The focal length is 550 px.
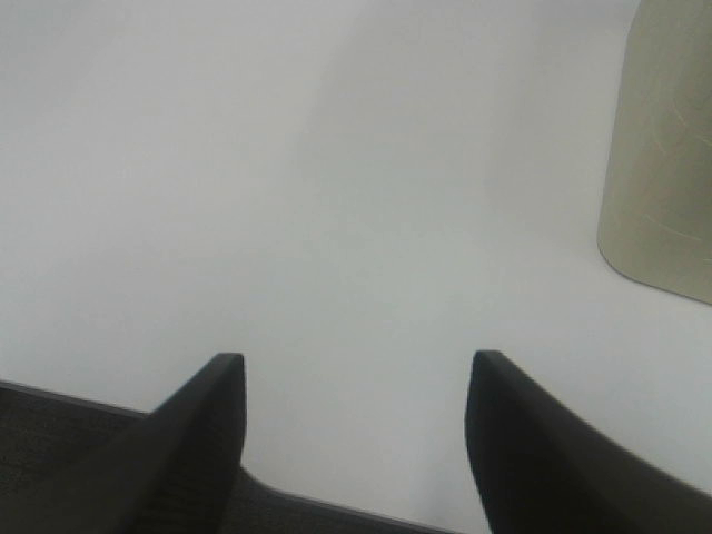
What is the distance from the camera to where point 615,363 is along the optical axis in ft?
1.147

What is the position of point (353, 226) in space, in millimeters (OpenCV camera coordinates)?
(-2, -15, 399)

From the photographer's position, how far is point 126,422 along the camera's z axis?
0.320 metres

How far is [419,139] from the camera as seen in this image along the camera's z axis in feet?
1.461

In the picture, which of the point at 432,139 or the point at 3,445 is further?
the point at 432,139

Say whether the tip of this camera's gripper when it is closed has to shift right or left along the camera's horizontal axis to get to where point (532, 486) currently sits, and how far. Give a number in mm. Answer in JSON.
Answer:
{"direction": "right", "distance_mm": 27}

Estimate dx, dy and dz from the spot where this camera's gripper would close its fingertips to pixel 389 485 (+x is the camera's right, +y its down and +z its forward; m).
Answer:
(0.018, 0.100, 0.189)

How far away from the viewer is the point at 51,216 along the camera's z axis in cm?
39.5

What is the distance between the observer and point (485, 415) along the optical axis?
4.24 inches

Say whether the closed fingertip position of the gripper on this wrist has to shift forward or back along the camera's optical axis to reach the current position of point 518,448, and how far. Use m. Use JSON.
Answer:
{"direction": "back", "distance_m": 0.029}

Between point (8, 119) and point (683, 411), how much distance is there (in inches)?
20.57

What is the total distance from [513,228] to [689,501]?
0.346m

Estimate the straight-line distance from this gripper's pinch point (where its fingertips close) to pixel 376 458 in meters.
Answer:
0.215

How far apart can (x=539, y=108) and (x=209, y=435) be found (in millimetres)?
439

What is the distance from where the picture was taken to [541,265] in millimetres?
386

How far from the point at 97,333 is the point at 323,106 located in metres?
0.244

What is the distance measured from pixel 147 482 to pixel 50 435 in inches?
11.57

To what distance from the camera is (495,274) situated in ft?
1.254

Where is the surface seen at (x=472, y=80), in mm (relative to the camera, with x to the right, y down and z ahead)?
(100, -145, 483)

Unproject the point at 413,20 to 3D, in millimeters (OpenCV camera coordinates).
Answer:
(54, -214, 526)

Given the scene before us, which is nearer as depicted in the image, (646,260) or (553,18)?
(646,260)

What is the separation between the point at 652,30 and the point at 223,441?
0.422 meters

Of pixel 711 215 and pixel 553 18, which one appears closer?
pixel 711 215

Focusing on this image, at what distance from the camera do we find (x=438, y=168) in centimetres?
43.0

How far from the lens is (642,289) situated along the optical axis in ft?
1.237
